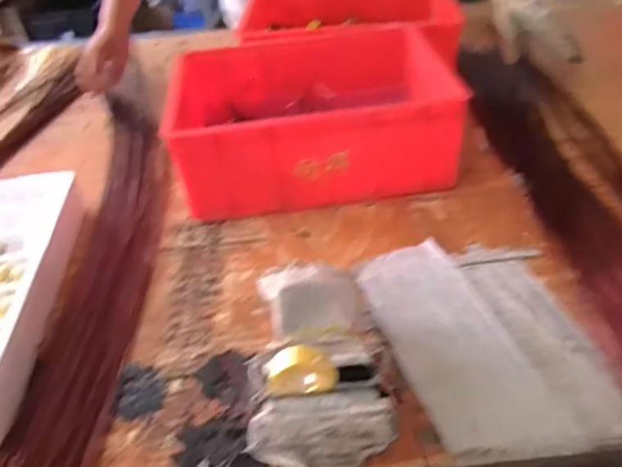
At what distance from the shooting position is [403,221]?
748 millimetres

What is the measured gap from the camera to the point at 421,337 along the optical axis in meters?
0.58

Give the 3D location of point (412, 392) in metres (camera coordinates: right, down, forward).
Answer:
(0.100, 0.156, 0.543)

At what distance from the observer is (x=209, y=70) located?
2.815 feet

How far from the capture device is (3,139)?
105.6 cm

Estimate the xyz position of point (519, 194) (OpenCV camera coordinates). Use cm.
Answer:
(28.8, -5.4, 76.2)

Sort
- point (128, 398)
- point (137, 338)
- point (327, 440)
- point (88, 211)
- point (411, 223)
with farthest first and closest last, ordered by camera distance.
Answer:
point (88, 211) → point (411, 223) → point (137, 338) → point (128, 398) → point (327, 440)

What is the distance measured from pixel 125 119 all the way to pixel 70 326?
1.695 feet

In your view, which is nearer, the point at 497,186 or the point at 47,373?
the point at 47,373

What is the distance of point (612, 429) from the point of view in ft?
1.61

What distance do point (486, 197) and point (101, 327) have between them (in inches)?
20.82

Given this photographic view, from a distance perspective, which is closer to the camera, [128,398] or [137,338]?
[128,398]

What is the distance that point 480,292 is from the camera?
25.03 inches

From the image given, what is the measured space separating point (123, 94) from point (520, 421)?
939 mm

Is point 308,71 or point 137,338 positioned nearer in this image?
point 137,338

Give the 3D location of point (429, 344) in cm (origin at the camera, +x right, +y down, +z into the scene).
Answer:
(12.3, 11.6, 57.4)

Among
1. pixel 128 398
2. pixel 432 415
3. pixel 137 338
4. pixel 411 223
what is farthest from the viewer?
pixel 411 223

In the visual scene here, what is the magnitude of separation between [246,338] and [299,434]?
0.24m

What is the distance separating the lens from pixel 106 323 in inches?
25.49

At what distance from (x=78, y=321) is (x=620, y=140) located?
830 millimetres

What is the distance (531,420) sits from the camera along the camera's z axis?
1.683 ft

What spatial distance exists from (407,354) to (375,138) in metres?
0.30

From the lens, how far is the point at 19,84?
1239mm
